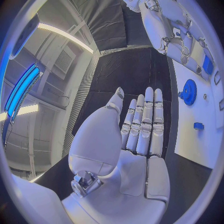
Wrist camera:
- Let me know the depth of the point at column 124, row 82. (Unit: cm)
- 79.8 centimetres from the camera.
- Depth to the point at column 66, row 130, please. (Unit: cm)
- Close to 130.1 centimetres.
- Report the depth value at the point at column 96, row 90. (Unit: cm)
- The camera is 103.1 centimetres from the point at column 96, row 90.
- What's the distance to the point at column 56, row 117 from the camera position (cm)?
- It's about 134.0 centimetres away.
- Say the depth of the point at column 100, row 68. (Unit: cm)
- It's about 113.1 centimetres away.
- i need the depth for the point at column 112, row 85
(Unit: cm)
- I'd estimate 88.6 centimetres.
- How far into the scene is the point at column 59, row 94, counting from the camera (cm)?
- It's 160.8 centimetres away.
